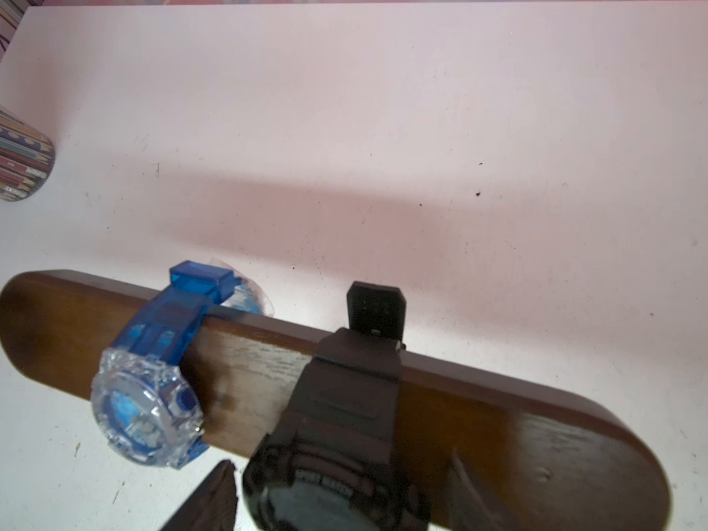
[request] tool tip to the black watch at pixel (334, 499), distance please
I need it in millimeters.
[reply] 21 mm
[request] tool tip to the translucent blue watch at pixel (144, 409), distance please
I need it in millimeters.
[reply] 66 mm
